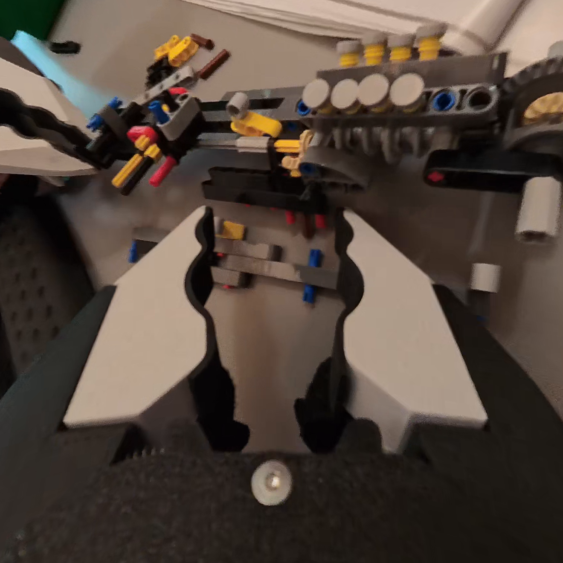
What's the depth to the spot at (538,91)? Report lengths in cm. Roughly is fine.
Roughly 9 cm.
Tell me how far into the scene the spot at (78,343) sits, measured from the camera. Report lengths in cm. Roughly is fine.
Roughly 8 cm from the viewpoint.
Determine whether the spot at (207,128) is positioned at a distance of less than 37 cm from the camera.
yes
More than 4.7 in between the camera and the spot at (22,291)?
yes
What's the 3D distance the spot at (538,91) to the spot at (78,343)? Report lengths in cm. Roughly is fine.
~13 cm
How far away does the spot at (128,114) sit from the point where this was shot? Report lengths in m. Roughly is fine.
Somewhere near 0.18 m.
